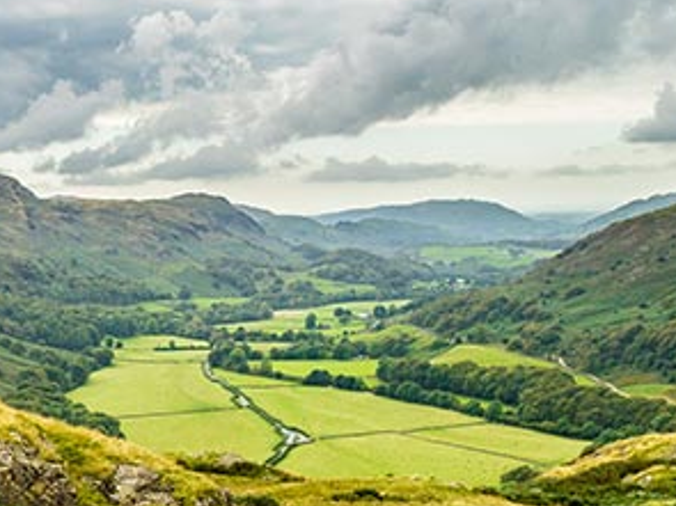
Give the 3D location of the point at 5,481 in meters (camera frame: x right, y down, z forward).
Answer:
(-12.90, 9.05, 28.51)

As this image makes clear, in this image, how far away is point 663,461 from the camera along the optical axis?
79154 millimetres

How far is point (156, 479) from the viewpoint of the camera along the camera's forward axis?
116ft

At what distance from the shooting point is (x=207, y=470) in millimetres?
75672

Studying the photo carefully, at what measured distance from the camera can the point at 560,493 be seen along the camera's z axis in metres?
73.3

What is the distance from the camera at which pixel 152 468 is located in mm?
36833

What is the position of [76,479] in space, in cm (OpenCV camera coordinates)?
(-1149, 1011, 3298)

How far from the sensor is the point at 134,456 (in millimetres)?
37843

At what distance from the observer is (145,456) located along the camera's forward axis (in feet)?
131

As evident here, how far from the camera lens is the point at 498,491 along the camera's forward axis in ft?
248

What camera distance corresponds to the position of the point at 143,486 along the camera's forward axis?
3435 centimetres

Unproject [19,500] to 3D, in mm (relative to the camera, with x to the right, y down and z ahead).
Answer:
(-12304, 9722, 28477)
